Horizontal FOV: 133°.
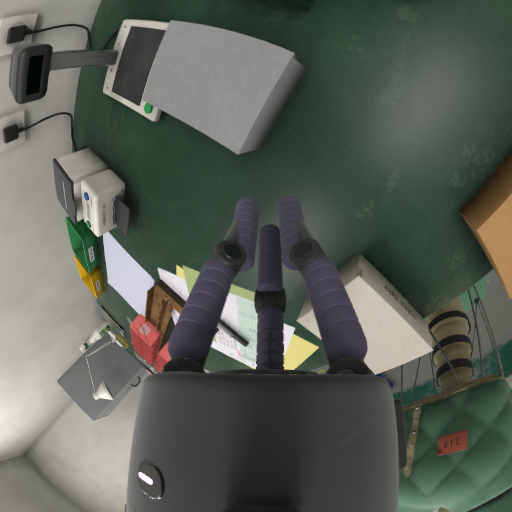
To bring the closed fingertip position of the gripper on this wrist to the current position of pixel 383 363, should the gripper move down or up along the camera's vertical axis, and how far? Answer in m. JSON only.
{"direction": "down", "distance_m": 0.159}

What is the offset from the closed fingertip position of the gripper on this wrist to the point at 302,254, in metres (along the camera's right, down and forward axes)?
(0.011, 0.017, -0.042)

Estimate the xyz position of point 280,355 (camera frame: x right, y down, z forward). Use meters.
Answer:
(0.012, 0.048, 0.098)

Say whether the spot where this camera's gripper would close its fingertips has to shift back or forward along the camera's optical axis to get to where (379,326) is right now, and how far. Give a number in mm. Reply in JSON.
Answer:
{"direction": "forward", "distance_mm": 78}

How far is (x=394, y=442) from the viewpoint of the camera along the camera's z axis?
3.1 centimetres

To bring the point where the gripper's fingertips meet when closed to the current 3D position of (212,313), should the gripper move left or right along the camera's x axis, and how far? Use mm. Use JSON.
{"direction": "left", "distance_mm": 23}

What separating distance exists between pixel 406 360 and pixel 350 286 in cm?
14.3

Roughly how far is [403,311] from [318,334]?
107 mm

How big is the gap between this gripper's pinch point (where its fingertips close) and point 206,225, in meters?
0.20

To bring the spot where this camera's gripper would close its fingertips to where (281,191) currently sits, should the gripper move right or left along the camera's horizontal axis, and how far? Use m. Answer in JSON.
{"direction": "right", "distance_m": 0.020}

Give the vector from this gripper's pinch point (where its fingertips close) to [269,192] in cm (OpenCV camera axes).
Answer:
(0.7, -5.3, 11.1)

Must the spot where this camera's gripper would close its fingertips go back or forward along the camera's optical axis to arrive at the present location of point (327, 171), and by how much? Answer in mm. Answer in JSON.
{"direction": "forward", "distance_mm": 70}

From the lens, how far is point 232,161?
239 mm

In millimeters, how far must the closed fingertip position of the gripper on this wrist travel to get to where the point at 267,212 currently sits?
130

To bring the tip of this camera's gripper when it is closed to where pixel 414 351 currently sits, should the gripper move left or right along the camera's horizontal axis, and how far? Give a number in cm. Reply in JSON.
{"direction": "right", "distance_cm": 18.3}

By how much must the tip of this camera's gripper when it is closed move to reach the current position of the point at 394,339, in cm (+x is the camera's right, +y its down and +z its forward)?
(15.1, 11.4, 7.7)

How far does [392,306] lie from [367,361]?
10.2 cm

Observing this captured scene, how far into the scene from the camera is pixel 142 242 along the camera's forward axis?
1.371 ft

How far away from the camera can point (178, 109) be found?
0.18 meters

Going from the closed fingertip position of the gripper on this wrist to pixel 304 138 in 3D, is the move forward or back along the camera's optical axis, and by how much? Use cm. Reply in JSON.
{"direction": "forward", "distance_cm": 6.3}
